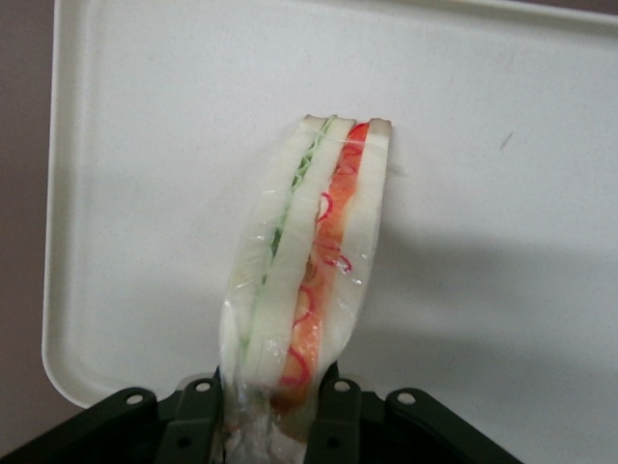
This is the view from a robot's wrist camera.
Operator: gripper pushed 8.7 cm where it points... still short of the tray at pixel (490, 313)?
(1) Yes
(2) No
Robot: 2
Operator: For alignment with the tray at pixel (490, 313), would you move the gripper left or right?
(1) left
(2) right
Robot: 2
